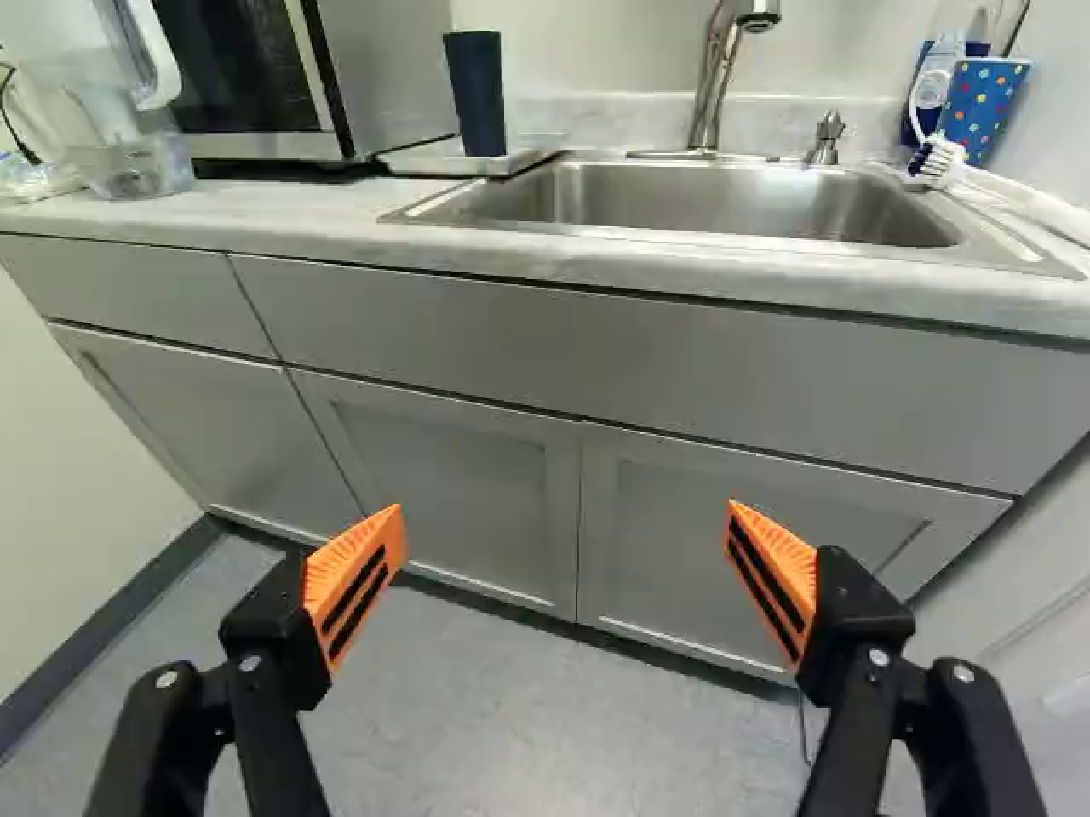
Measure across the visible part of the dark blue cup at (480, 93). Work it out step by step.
Real size ≈ 7.4 cm
Edges: (453, 95), (500, 92)
Size in pixels = √((500 − 453)² + (95 − 92)²) = 47 px
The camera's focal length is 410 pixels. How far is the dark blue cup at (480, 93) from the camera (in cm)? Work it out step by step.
Depth = focal length × real size ÷ size in pixels = 410 × 7.4 ÷ 47 = 64.6 cm
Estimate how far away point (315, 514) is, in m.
0.918
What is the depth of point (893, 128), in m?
0.679
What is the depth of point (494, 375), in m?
0.488
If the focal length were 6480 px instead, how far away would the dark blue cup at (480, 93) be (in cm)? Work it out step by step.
Depth = focal length × real size ÷ size in pixels = 6480 × 7.4 ÷ 47 = 1020.3 cm
